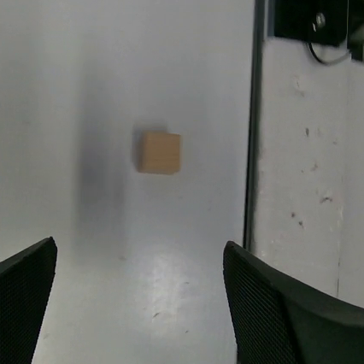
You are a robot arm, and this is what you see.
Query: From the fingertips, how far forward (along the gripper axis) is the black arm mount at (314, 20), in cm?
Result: 24.2
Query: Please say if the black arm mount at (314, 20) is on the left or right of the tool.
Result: right
